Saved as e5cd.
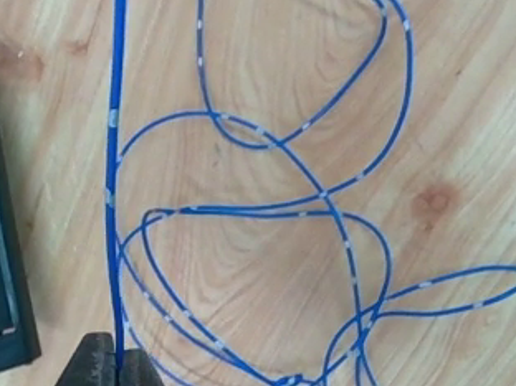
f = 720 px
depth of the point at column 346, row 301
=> 10 in
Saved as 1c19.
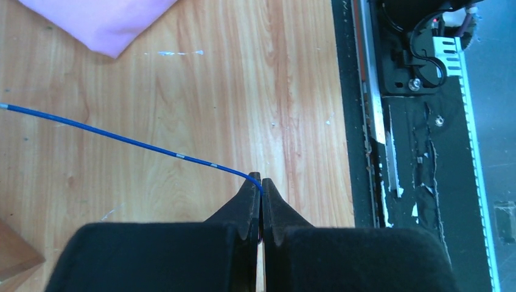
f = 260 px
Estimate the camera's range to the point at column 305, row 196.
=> 10 in
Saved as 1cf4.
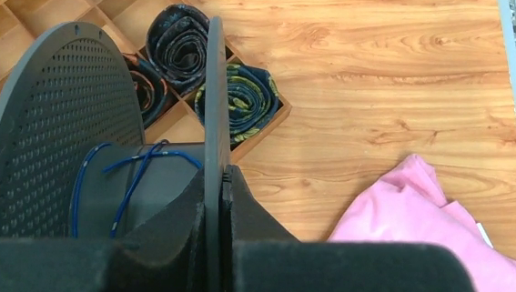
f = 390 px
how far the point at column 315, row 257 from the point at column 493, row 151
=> 21 in
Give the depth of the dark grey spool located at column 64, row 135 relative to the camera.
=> 6 in
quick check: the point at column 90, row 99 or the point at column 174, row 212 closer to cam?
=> The point at column 174, row 212
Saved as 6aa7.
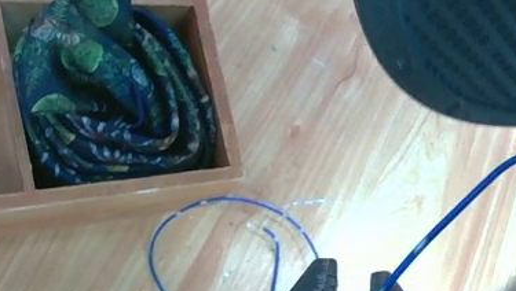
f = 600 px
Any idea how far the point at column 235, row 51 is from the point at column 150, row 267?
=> 5 in
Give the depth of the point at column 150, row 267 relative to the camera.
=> 12 in
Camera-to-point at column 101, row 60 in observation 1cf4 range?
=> 7 in
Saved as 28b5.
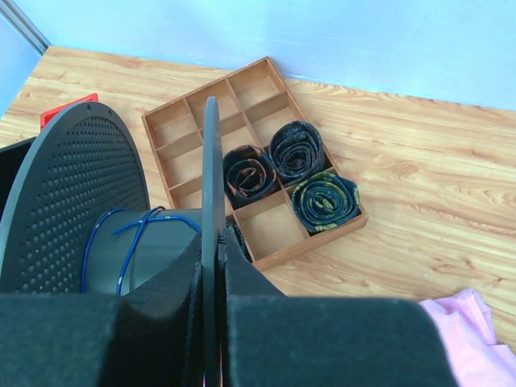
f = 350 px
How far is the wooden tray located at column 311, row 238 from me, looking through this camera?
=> 19 in
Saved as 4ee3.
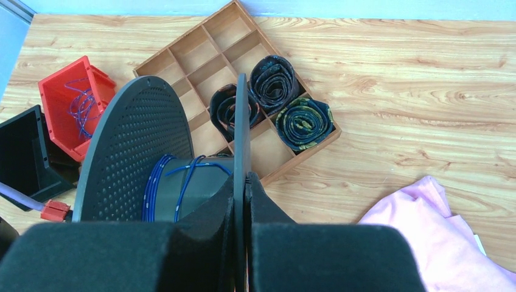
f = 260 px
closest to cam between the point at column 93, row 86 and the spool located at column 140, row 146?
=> The spool located at column 140, row 146
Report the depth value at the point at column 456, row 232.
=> 15 in
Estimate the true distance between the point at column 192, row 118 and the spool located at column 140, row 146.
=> 14 in
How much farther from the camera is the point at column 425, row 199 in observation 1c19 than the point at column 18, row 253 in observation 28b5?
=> 7 in
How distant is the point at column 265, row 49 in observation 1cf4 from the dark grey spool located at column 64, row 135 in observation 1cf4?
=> 15 in
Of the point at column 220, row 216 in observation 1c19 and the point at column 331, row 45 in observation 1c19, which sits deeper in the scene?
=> The point at column 331, row 45 in observation 1c19
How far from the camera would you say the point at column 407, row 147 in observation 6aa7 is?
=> 15 in
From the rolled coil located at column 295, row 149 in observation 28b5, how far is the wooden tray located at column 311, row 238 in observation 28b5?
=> 6 in
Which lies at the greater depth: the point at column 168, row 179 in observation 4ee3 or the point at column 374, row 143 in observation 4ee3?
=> The point at column 374, row 143 in observation 4ee3
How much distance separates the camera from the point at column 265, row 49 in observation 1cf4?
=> 20 in
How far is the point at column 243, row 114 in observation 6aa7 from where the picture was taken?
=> 13 in
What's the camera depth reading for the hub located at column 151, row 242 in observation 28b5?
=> 6 in
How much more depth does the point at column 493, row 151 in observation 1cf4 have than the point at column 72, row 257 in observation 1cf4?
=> 18 in
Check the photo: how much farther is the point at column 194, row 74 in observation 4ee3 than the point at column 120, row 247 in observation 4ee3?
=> 19 in
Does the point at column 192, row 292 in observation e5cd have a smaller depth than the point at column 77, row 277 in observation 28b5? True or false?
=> False
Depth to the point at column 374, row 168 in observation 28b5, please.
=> 23 in
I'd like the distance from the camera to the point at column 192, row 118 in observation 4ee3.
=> 19 in
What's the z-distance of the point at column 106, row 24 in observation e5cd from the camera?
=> 11 in
